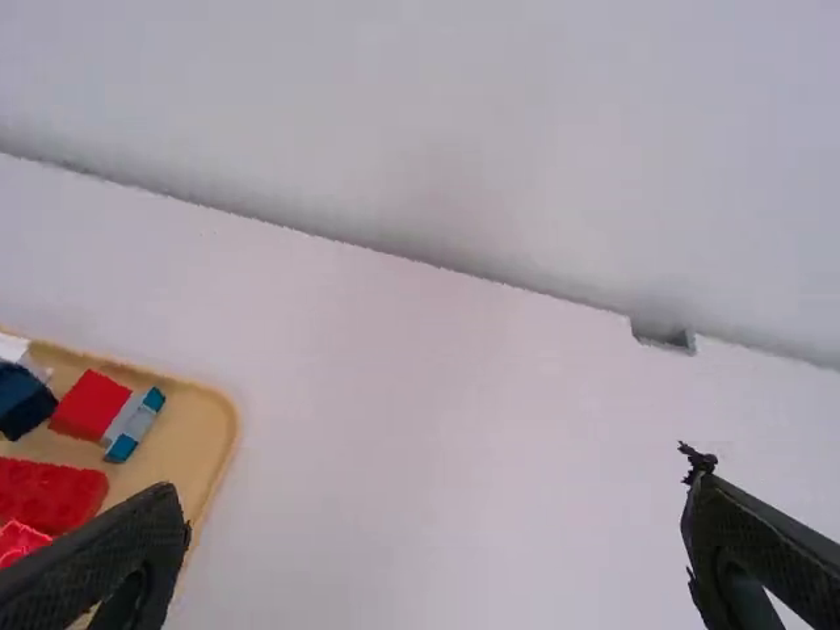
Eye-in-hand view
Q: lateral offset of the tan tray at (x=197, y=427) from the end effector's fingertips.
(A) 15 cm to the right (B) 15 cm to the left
(B)

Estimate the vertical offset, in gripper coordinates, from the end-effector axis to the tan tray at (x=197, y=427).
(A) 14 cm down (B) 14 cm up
(A)

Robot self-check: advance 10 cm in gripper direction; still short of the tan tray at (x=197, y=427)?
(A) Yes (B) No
(A)

